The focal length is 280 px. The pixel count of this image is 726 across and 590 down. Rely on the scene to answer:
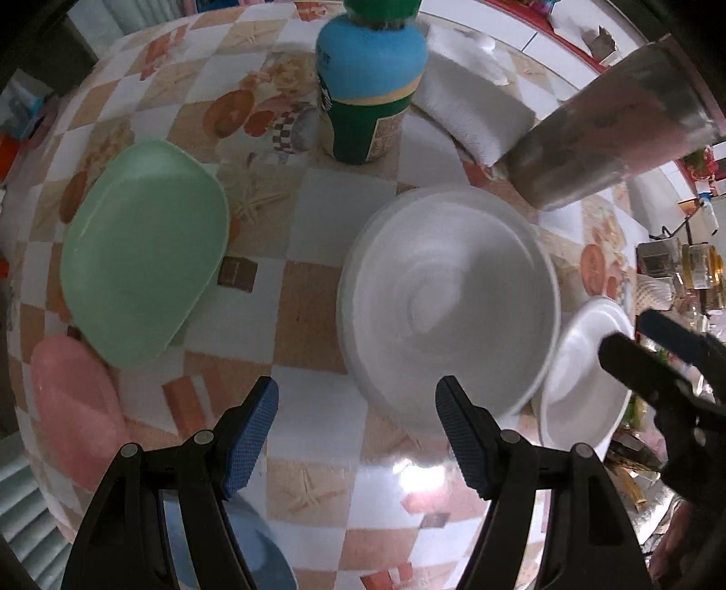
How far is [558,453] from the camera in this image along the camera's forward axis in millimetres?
63

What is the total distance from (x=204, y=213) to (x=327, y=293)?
96 mm

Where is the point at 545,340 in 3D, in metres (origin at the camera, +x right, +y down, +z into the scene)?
(0.112, 0.018, 0.137)

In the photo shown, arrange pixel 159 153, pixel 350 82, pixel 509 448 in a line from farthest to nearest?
pixel 159 153 → pixel 350 82 → pixel 509 448

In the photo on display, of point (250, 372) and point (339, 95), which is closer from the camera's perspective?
point (339, 95)

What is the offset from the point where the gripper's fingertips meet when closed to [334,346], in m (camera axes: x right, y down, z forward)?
(-0.013, -0.012, 0.036)

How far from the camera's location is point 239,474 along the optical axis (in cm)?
6.8

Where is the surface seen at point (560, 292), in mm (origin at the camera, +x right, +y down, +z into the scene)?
(169, -14, 187)

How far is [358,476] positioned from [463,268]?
15.7 cm

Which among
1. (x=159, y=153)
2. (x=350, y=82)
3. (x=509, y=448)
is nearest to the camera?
(x=509, y=448)

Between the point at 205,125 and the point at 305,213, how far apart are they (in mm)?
116

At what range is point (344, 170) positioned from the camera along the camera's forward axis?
0.167 metres

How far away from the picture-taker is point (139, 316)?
0.150m

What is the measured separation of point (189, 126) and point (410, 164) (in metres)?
0.174

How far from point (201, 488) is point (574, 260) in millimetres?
283

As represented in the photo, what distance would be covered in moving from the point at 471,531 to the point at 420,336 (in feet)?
0.656

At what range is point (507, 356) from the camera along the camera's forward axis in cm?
15.5

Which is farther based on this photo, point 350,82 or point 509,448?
point 350,82

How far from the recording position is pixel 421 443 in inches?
6.82

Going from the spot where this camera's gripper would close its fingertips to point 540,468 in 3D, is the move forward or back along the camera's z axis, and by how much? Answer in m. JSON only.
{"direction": "back", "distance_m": 0.070}

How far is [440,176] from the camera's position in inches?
6.86

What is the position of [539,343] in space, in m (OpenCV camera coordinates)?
(0.109, 0.020, 0.140)

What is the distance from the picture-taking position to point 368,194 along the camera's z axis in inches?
6.64

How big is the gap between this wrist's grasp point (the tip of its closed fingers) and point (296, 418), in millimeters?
61

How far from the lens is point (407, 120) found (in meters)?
0.172

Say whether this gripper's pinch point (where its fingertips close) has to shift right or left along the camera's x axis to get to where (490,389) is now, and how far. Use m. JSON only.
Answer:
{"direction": "right", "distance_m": 0.080}
